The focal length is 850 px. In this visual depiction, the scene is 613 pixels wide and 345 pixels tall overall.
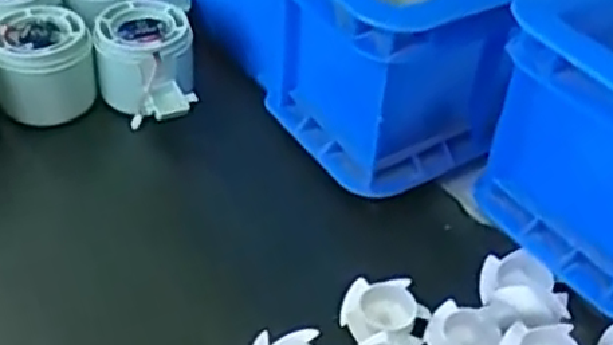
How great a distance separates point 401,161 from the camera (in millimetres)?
466

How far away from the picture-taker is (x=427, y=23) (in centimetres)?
39.4

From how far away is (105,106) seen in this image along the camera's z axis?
1.714 ft

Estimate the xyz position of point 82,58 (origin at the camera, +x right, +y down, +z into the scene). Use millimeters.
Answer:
(-130, -66, 492)

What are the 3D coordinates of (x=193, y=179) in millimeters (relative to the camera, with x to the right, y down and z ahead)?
(-64, 4, 487)

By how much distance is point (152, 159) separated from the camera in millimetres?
489

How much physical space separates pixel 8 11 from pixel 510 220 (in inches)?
12.34

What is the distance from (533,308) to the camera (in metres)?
0.384

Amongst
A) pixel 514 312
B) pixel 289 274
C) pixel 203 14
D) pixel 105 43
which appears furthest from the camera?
pixel 203 14

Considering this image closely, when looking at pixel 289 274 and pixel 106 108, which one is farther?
pixel 106 108

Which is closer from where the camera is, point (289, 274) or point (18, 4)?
point (289, 274)

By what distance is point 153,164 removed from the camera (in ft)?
1.598

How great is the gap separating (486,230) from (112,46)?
0.239 meters

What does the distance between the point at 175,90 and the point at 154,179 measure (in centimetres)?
5.8

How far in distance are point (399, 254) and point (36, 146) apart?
0.709ft

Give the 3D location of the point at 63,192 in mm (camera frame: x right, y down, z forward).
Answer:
(-134, 11, 468)

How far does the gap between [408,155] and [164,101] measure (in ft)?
0.485

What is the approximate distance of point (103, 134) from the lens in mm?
506

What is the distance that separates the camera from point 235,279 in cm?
44.2

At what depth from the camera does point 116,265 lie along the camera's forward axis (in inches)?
17.10

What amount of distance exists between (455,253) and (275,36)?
0.520 feet

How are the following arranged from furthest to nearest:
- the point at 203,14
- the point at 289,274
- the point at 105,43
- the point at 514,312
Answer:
the point at 203,14
the point at 105,43
the point at 289,274
the point at 514,312

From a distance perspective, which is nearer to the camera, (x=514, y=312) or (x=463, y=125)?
(x=514, y=312)
